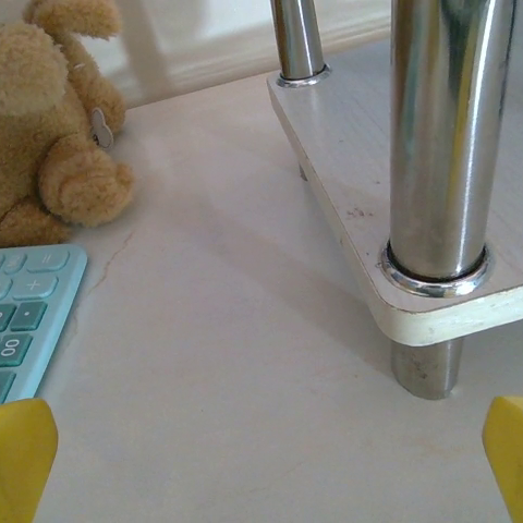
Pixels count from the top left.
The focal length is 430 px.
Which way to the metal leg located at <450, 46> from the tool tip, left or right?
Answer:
right
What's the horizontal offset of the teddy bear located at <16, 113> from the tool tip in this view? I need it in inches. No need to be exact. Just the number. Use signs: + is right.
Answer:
-6
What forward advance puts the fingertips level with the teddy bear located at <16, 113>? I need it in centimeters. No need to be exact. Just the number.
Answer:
18
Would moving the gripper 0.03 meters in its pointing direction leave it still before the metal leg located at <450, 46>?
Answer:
no
